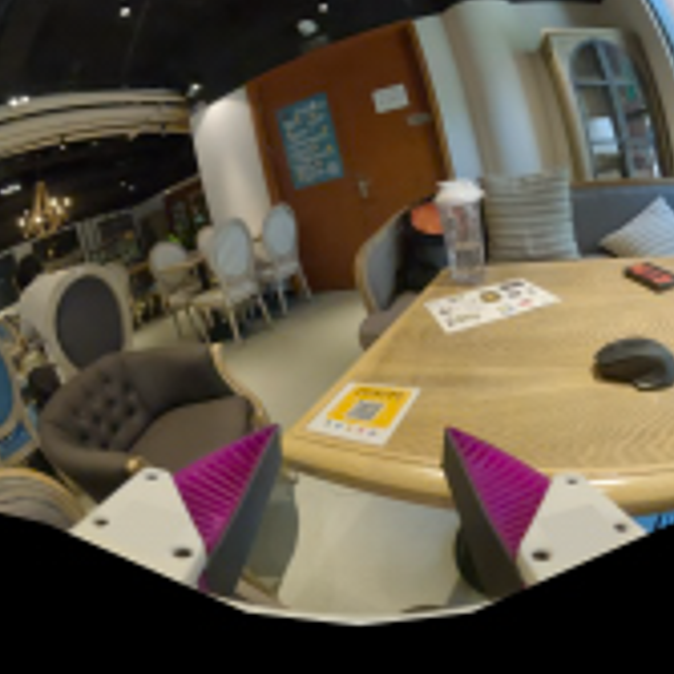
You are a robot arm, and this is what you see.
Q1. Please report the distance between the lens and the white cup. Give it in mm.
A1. 649

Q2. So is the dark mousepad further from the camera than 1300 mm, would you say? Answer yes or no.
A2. No dark mousepad in view.

